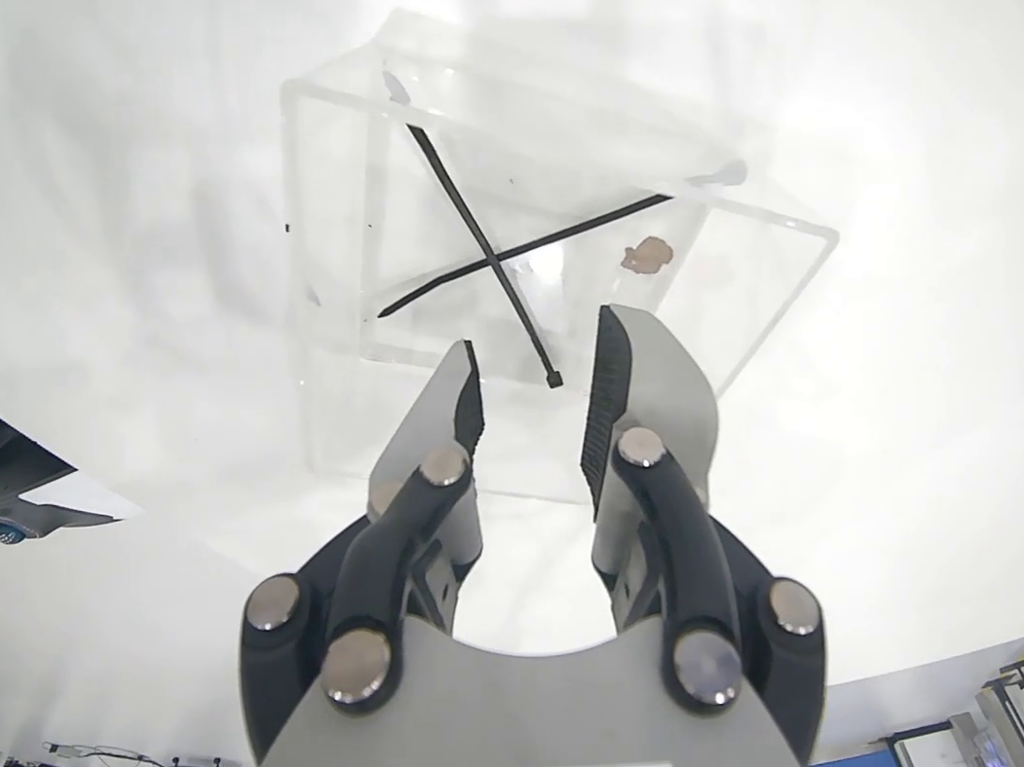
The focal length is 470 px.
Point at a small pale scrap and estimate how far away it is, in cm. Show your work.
Location: (651, 254)
Edges: (624, 268), (669, 246)
Apparent span = √((669 - 624)² + (268 - 246)²) = 50 px
Physical span ≈ 1.5 cm
Distance from the camera = focal length × physical span / apparent span = 470 × 1.5 / 50 = 14.1 cm
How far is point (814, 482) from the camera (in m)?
0.214
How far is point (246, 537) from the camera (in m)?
0.228
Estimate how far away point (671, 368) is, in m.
0.099
